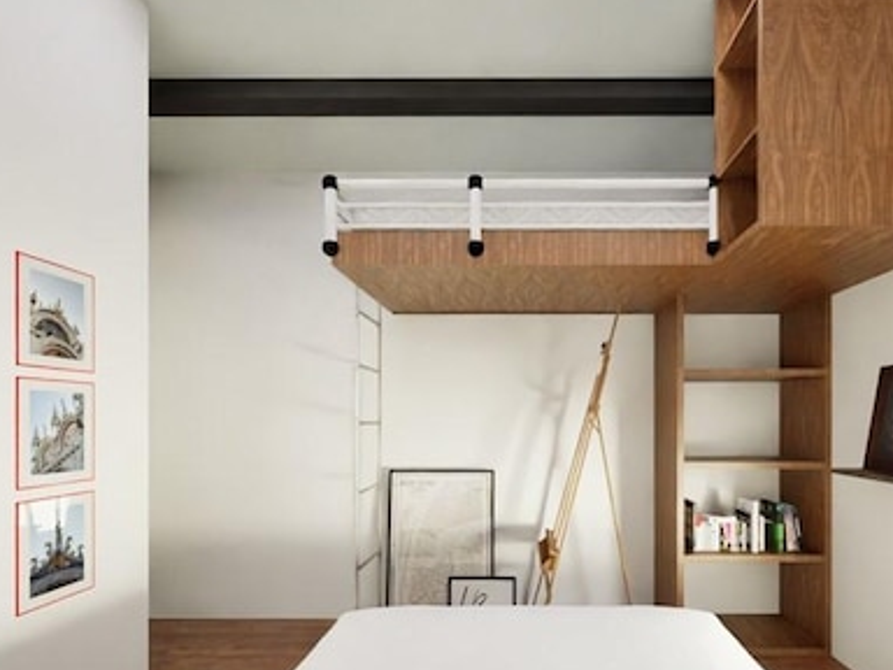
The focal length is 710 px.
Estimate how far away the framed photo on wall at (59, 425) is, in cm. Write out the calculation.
Edge pixels: (53, 380), (53, 484)
Physical size ≈ 35.1 cm
Apparent size = 484 - 380 = 104 px
Depth = focal length * physical size / apparent size = 710 * 35.1 / 104 = 239.6 cm
